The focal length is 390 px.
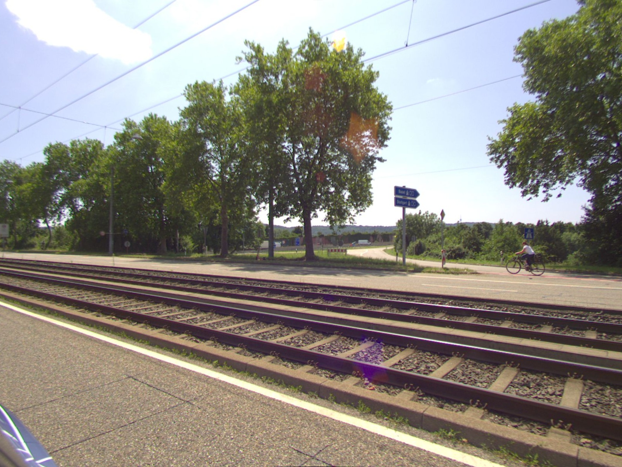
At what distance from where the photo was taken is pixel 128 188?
1964 inches

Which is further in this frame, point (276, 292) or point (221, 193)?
point (221, 193)

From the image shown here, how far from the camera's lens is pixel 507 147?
89.3ft

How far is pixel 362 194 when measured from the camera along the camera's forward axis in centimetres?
3411

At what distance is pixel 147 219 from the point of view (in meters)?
56.2

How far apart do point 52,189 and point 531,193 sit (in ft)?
230

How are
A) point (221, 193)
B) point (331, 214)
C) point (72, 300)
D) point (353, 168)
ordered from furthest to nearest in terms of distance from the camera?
point (221, 193)
point (331, 214)
point (353, 168)
point (72, 300)

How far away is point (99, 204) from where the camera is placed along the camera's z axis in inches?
2306

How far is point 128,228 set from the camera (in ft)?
195

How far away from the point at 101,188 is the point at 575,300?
2215 inches

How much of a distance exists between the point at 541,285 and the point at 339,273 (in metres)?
10.2

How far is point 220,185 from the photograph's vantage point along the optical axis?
131 feet

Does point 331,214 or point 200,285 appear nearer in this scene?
point 200,285

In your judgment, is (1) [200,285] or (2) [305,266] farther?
(2) [305,266]

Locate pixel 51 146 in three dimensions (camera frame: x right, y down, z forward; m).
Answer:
(-43.55, -14.24, 66.35)

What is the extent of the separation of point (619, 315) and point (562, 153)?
2494 centimetres

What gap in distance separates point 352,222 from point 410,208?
11982 millimetres

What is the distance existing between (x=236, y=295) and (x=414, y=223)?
70.2 metres

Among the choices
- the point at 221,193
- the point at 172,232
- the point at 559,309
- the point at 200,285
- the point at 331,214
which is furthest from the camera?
the point at 172,232

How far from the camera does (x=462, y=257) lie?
165 feet

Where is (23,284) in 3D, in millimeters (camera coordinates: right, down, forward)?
(-11475, 1988, 15826)

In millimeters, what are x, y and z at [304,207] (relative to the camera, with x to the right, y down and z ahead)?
(-501, -1880, 29220)

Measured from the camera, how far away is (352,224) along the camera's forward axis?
34.6m
